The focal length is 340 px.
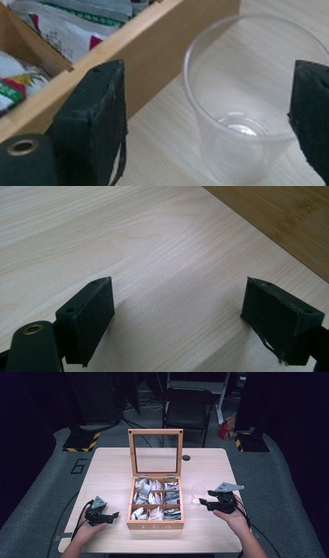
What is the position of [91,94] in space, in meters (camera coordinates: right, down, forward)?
(-0.017, 0.000, 0.080)

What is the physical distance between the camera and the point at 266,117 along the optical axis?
0.769ft

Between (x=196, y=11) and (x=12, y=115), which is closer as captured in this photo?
(x=12, y=115)

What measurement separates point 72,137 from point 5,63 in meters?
0.162

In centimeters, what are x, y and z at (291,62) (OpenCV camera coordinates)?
(7.0, -1.7, 18.0)

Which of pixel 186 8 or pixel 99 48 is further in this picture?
pixel 186 8

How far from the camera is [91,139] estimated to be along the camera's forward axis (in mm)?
71

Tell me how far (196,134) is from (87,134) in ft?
0.581

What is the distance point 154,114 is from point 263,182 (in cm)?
8.9

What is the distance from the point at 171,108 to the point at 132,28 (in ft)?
0.259

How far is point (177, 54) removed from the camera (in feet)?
0.810

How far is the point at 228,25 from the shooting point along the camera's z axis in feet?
0.569

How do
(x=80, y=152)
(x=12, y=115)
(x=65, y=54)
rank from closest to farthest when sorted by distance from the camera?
(x=80, y=152) < (x=12, y=115) < (x=65, y=54)

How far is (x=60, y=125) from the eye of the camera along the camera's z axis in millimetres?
70

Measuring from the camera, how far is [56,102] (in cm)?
17.7

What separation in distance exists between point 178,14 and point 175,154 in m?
0.096

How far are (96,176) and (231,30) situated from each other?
5.00 inches

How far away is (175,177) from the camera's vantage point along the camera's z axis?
0.746 ft

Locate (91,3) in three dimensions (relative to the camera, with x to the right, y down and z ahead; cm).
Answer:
(-4.5, -5.6, 20.6)

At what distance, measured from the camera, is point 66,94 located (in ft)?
0.589

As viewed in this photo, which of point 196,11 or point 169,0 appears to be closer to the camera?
point 169,0

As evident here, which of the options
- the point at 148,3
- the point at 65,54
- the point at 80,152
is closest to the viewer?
the point at 80,152

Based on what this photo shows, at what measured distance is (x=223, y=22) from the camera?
0.555 ft
